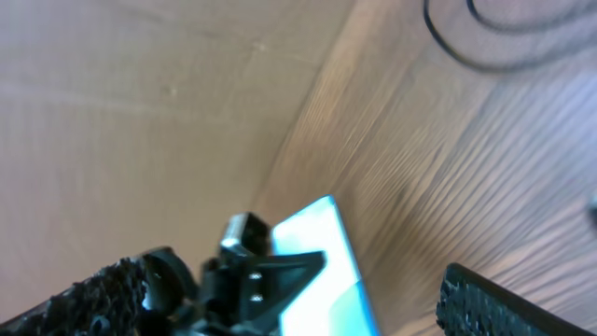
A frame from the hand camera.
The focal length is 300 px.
If the end effector wanted to touch the phone, how should it shift along each of its own axes? (in centimeters) A rough figure will do.
right: 3 centimetres / down: 13 centimetres / forward: 10 centimetres
